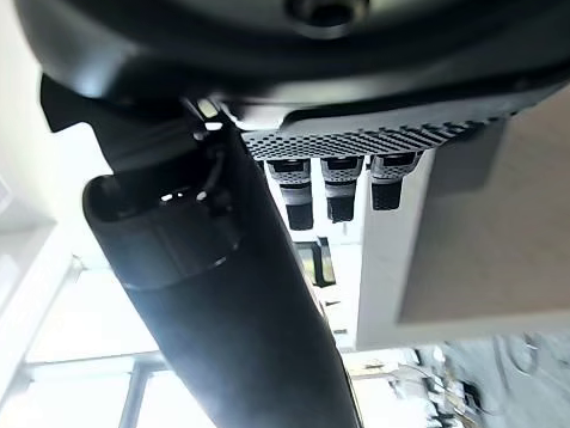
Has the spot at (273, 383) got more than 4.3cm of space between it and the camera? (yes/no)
Yes

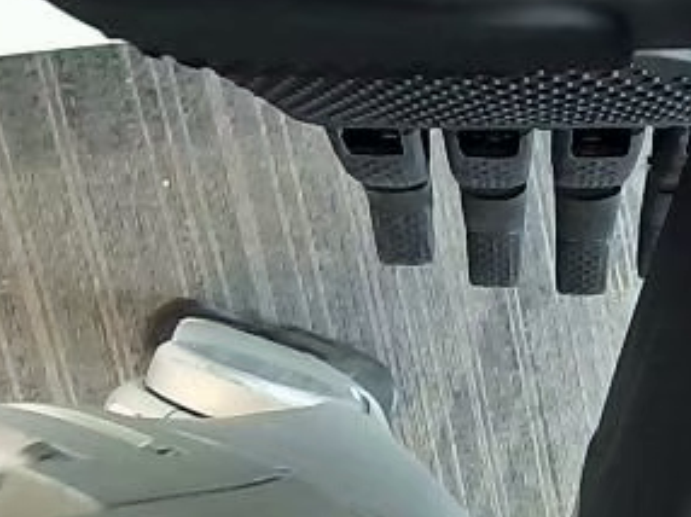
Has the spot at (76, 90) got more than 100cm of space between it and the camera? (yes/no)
No

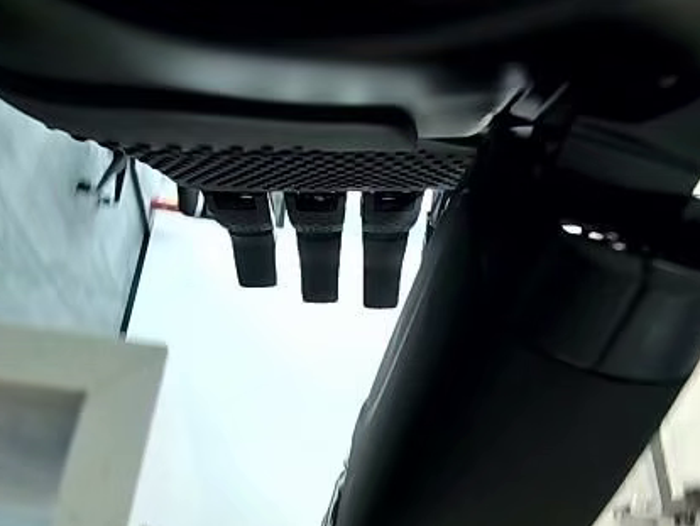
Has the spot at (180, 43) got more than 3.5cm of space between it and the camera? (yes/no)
Yes

